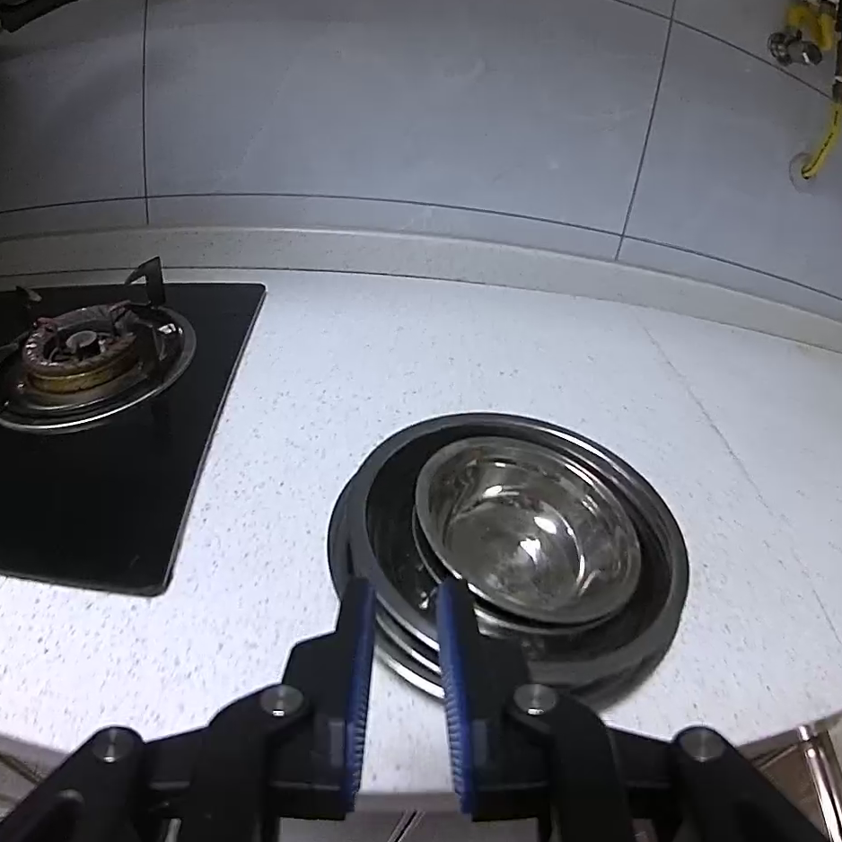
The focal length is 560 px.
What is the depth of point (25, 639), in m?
0.233
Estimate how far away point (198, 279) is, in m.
0.586
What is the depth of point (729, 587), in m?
0.317
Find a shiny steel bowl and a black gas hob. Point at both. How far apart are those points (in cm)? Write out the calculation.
Shiny steel bowl: at (539, 539), depth ≈ 31.9 cm
Black gas hob: at (20, 445), depth ≈ 33.7 cm
Offset in the image plane ≈ 36.8 cm
Depth offset = 33.7 − 31.9 = 1.8 cm
Straight-line distance = √(offset in the image plane² + depth offset²) = √(36.8² + 1.8²) = 36.8 cm
